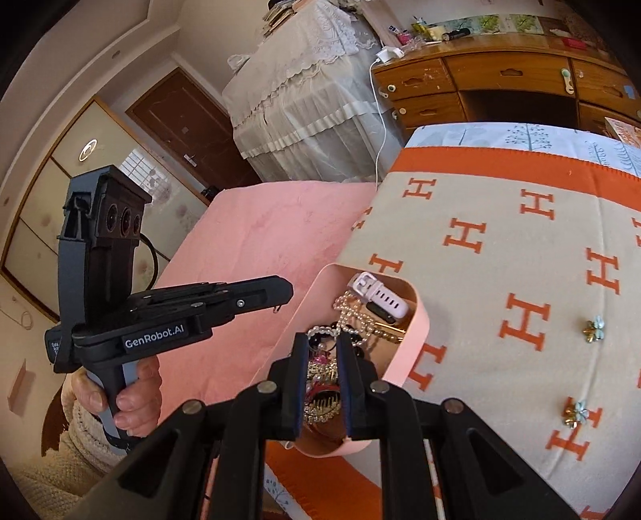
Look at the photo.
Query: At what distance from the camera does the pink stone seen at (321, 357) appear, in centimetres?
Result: Around 25.4 cm
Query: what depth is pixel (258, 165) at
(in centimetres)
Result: Around 204.5 cm
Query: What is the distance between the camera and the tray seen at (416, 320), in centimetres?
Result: Around 18.7 cm
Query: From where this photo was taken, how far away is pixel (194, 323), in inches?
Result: Around 4.4 in
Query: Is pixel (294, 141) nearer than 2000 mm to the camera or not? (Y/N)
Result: Y
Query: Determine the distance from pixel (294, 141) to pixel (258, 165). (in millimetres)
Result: Around 790 mm
